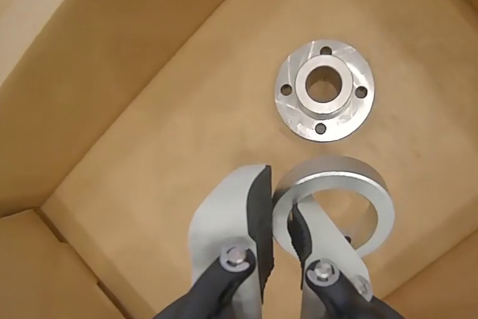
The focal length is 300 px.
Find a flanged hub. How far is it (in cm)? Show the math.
Position in the image: (342, 108)
Edges: (280, 116), (369, 65)
Apparent size = √((369 - 280)² + (116 - 65)²) = 103 px
Real size ≈ 5.6 cm
Distance = focal length · real size / apparent size = 300 · 5.6 / 103 = 16.3 cm
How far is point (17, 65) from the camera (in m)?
0.135
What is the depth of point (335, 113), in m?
0.160
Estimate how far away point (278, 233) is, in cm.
13.5
